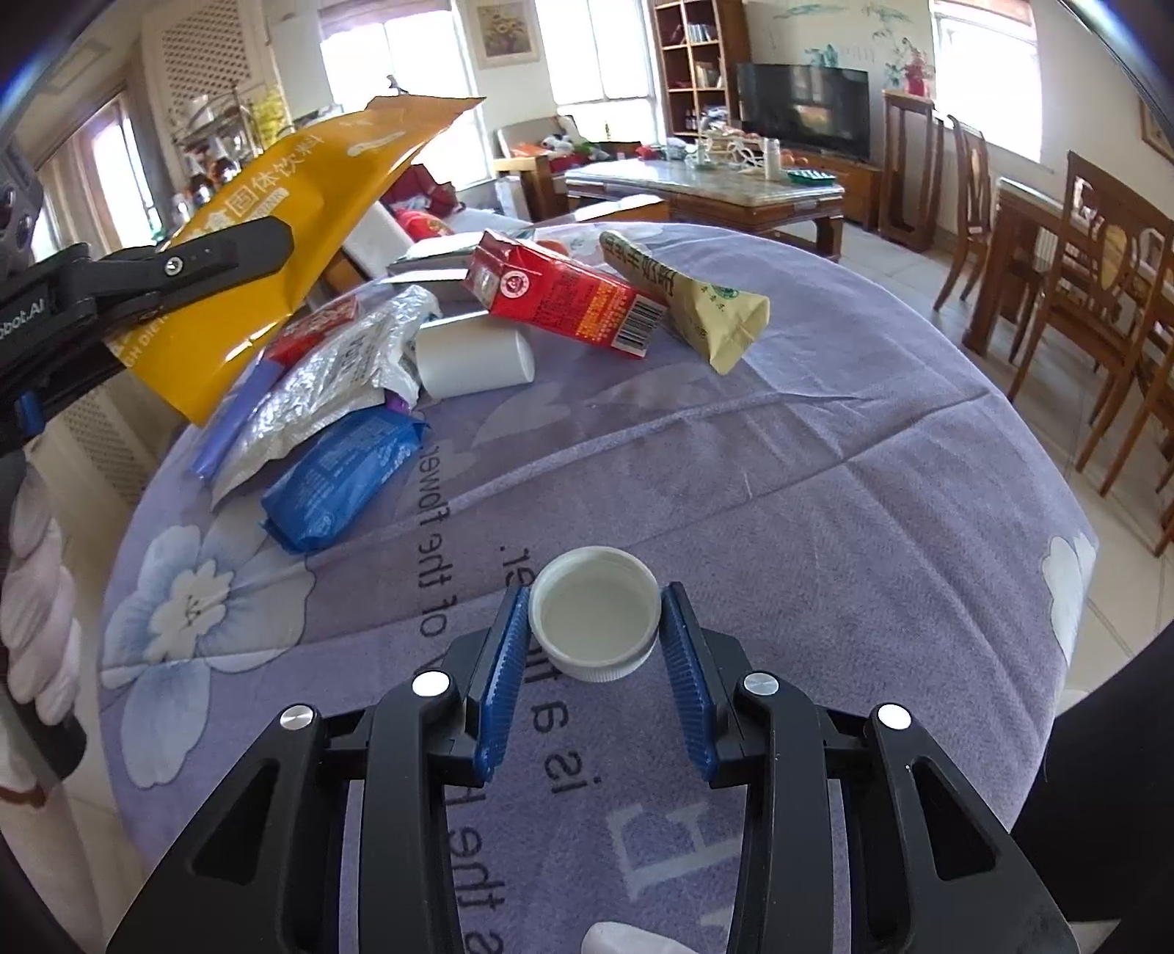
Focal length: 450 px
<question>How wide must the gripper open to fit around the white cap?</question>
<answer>roughly 3.2 centimeters</answer>
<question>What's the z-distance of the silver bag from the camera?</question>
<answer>roughly 18.7 centimeters</answer>
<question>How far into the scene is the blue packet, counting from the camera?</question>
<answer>roughly 15.4 centimeters</answer>
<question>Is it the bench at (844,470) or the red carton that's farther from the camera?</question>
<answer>the red carton</answer>
